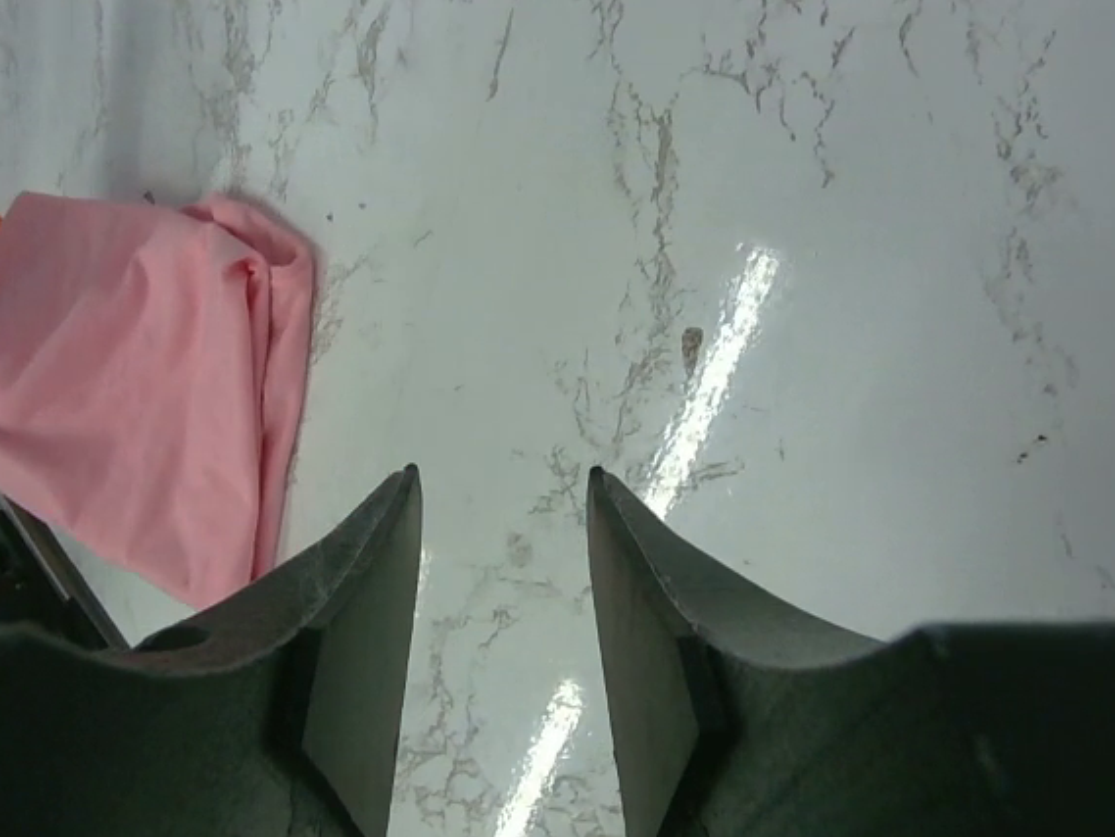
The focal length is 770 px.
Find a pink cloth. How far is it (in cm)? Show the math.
Location: (134, 336)
Edges: (79, 539), (200, 203)
Size in the image = sqrt((200 - 79)^2 + (539 - 203)^2) = 357 px
Actual size ≈ 19.3 cm
Distance = focal length * actual size / size in the image = 770 * 19.3 / 357 = 41.6 cm
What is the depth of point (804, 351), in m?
0.218
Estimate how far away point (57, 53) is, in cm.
51.2
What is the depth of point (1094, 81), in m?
0.170
